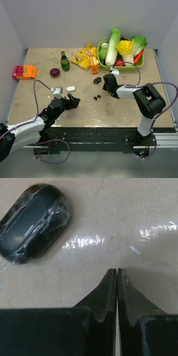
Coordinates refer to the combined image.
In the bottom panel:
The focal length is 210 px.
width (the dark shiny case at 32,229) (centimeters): 3.7
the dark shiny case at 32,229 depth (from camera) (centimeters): 14.6
